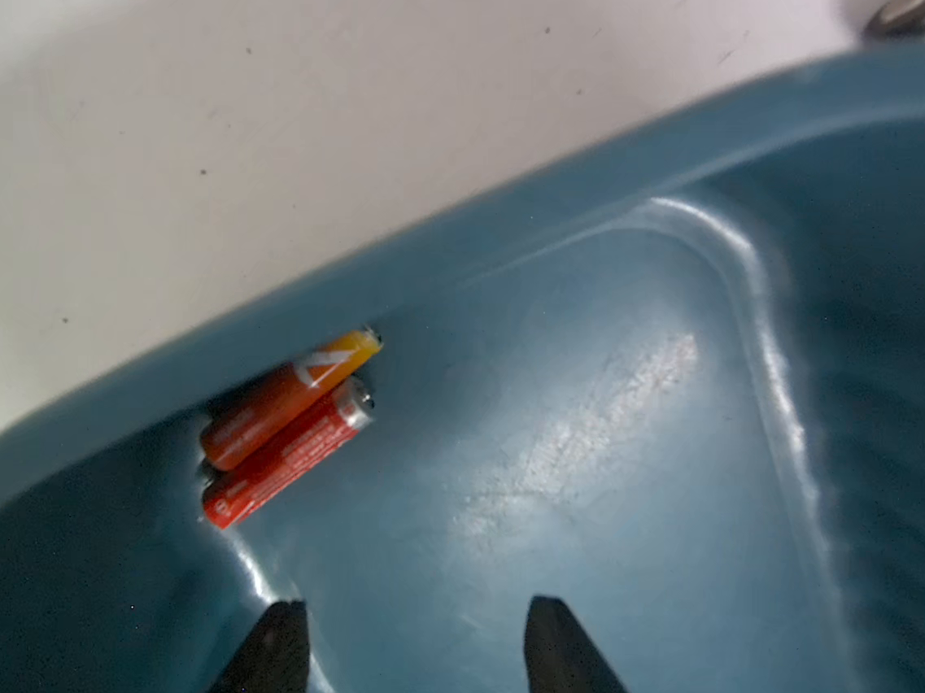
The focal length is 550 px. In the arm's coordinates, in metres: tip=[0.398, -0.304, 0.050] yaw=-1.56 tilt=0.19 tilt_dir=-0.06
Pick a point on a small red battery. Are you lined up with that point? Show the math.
Small red battery: pixel (312, 436)
Where the gripper would land: (422, 496)
Offset right in the image ≈ -0.023 m
Offset up in the image ≈ 0.022 m
Image right, in the arm's axes = (cos(yaw), sin(yaw)) = (cos(-1.56), sin(-1.56)) = (0.011, -1.000)
Image up, in the arm's axes = (-sin(yaw), cos(yaw)) = (1.000, 0.011)
Move = offset right × image right + offset up × image up = -0.023 × (0.011, -1.000) + 0.022 × (1.000, 0.011) = (0.022, 0.023) m
New position = tip + move = (0.398, -0.304) + (0.022, 0.023) = (0.420, -0.281) m
Distance to move = √(0.022² + 0.023²) = 0.032 m
Lined up (within 0.02 m)? 0.032 ≥ 0.02, so no
